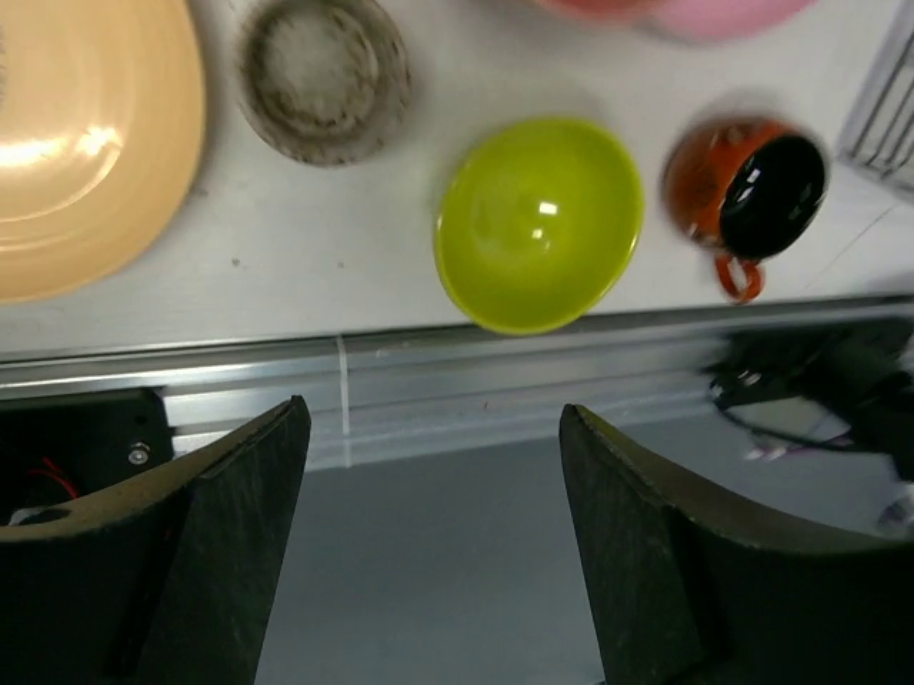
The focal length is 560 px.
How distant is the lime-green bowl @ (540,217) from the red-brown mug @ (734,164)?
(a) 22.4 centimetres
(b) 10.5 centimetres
(b)
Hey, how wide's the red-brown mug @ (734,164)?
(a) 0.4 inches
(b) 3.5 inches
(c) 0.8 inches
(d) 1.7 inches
(b)
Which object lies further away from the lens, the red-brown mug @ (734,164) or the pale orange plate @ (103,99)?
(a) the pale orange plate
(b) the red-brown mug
(b)
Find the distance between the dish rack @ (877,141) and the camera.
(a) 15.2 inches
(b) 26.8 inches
(a)
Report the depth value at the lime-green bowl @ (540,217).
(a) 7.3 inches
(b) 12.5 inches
(b)
